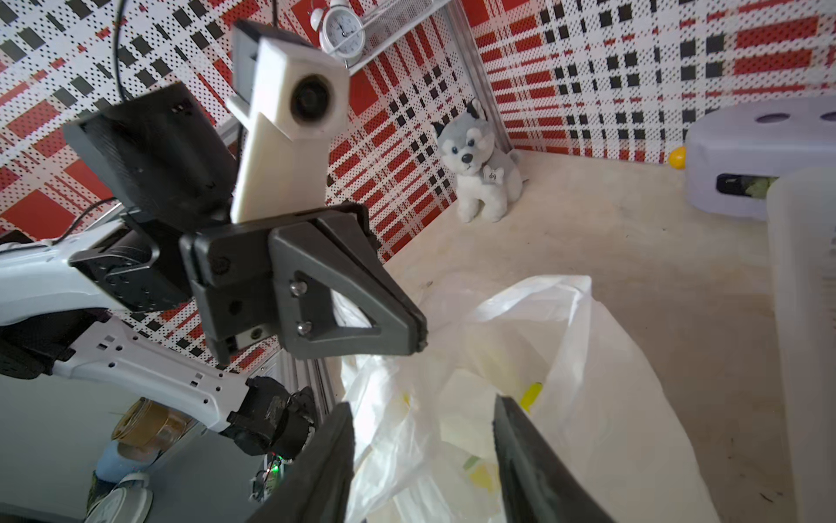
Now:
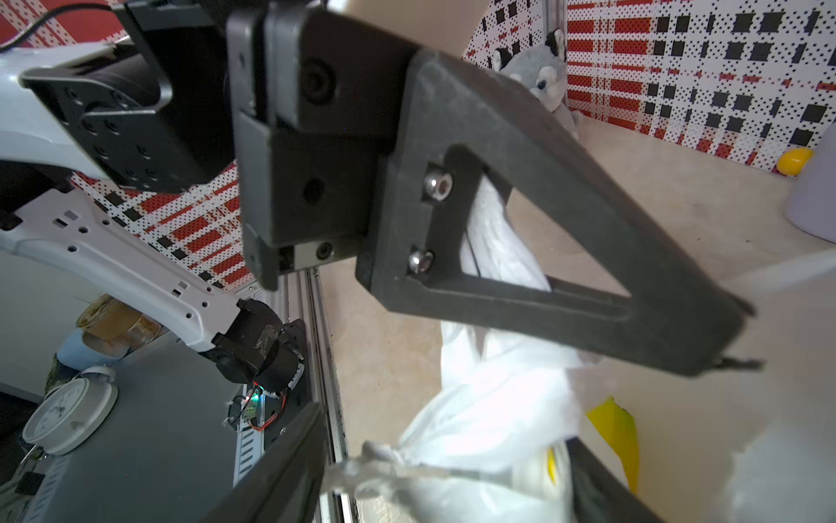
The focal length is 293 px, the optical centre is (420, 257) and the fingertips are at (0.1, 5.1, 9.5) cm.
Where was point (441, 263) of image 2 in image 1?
[321, 324]
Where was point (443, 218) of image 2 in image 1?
[313, 301]
